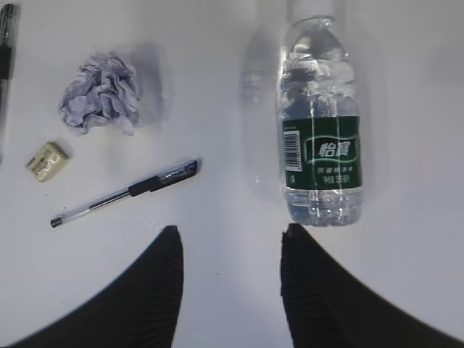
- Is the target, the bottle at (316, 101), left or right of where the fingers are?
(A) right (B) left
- A
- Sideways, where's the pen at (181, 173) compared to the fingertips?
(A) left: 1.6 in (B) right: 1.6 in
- A
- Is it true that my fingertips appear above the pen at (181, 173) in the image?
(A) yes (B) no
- B
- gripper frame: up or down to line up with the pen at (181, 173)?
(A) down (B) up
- A
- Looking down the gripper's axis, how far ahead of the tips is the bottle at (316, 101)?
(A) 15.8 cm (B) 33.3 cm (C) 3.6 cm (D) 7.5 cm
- A
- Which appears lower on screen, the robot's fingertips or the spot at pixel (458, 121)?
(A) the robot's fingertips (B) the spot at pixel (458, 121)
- A
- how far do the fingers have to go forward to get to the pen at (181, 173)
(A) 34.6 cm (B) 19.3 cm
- B
